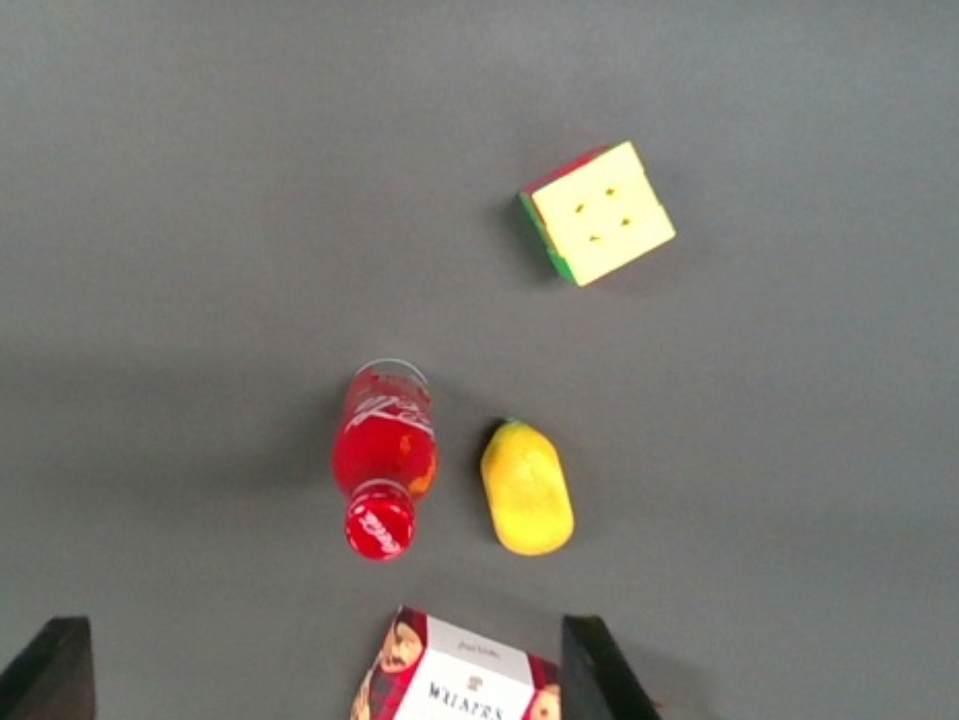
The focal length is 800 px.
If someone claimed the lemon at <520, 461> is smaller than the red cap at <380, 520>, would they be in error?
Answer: yes
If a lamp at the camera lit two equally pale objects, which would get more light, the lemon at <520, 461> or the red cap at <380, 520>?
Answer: the red cap
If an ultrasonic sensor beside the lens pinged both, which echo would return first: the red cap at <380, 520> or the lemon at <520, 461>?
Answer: the red cap
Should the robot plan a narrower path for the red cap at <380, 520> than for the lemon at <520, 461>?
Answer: yes
